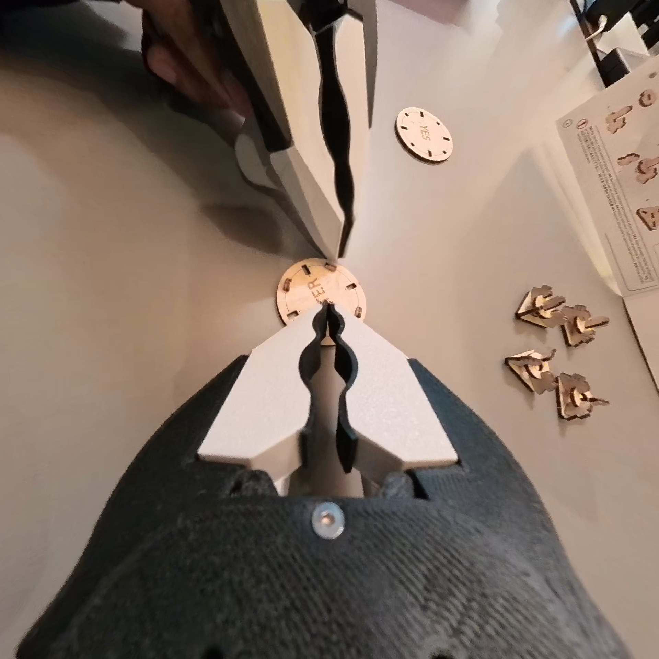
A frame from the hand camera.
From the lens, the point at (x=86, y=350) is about 12.0 cm away.
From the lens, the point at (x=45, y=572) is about 9.8 cm away.
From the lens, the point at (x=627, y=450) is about 20.1 cm away.
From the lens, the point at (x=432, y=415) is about 7.4 cm away.
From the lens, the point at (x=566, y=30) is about 38.3 cm away.
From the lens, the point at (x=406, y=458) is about 6.4 cm away.
